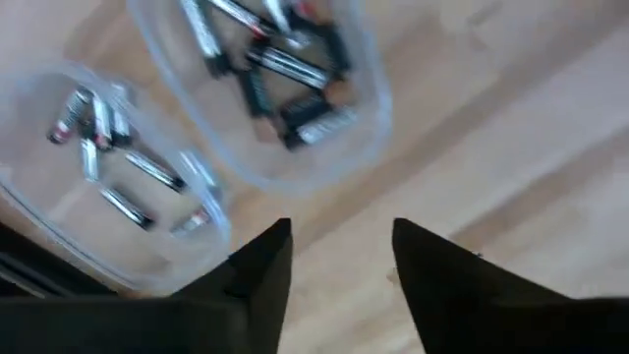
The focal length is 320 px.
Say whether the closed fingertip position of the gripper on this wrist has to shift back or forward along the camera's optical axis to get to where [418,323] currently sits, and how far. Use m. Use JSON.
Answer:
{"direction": "back", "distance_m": 0.021}

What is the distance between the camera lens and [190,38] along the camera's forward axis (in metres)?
0.188

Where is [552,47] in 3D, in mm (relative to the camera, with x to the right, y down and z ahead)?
(149, -83, 199)

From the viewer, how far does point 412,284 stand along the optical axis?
3.58 inches

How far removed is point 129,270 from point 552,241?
362 millimetres

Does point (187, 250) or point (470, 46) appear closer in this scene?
point (470, 46)

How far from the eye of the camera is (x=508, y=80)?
207mm

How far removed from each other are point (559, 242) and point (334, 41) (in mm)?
254

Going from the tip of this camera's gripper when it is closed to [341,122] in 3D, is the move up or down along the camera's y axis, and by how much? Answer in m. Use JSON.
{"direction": "up", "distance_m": 0.056}

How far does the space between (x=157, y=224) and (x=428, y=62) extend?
22.9 cm

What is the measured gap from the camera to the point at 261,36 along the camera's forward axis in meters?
0.184

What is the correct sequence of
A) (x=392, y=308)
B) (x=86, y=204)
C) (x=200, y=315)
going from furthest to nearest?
(x=392, y=308) > (x=86, y=204) > (x=200, y=315)

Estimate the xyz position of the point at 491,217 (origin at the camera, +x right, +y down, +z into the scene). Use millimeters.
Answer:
(142, 31, 256)

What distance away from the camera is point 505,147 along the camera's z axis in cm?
22.9

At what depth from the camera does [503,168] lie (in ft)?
0.776

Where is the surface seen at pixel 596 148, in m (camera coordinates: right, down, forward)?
(0.206, -0.022, 0.232)

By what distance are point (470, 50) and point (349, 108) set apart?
84 mm

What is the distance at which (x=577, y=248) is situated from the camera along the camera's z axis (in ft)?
0.899

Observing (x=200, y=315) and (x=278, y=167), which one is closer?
(x=200, y=315)

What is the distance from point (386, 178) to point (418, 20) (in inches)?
4.19

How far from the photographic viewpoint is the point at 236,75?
19.3 cm

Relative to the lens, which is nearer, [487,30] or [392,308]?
[487,30]

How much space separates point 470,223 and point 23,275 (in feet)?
1.165

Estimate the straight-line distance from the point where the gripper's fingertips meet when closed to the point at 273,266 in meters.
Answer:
0.040

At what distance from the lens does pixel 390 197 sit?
244mm

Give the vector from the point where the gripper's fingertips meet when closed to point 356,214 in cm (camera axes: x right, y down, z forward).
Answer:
(2.1, 0.9, 14.1)

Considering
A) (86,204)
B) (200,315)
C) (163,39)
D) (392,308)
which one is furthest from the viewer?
(392,308)
